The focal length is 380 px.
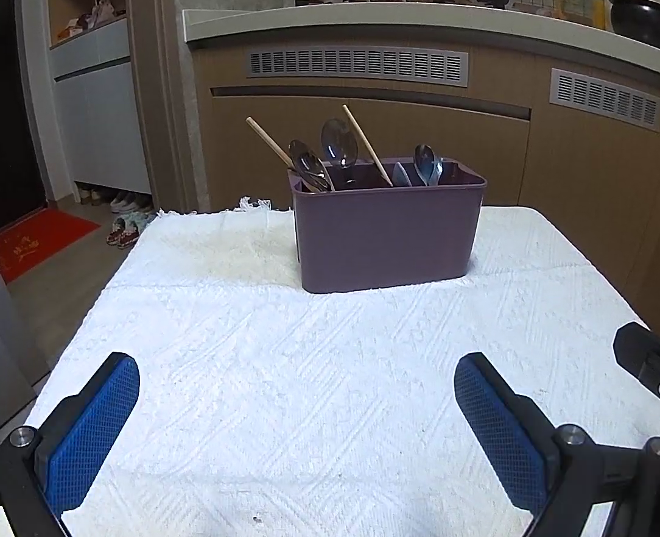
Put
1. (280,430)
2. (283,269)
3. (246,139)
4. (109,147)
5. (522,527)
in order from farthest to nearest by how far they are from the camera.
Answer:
(109,147), (246,139), (283,269), (280,430), (522,527)

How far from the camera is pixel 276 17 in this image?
2.560 ft

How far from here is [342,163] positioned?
0.36m

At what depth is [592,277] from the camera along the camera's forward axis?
378 millimetres

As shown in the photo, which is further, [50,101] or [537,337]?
[50,101]

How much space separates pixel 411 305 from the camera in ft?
1.15

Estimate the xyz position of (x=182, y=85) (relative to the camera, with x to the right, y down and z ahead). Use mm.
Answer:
(-432, -543, 960)

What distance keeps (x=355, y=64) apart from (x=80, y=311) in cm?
117.0

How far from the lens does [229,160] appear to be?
43.48 inches

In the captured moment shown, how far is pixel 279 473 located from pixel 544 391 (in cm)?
20.9

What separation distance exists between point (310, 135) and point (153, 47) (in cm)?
53.4

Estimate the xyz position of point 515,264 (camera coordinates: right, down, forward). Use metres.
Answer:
(0.219, -0.002, 0.405)

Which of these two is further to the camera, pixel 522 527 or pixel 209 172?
pixel 209 172

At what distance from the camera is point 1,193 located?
1.52 m

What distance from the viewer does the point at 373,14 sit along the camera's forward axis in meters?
0.70

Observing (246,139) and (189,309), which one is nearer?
(189,309)

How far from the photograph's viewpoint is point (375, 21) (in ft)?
2.31

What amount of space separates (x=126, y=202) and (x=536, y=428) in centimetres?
203.4

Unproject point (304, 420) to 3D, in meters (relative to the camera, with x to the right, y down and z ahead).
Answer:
(-0.016, 0.106, 0.245)

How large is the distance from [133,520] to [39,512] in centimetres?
17.9

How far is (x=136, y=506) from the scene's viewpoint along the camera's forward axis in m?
0.17

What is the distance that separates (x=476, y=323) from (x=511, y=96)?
2.041 ft

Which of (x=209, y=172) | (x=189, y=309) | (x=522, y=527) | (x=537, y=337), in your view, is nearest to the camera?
(x=522, y=527)
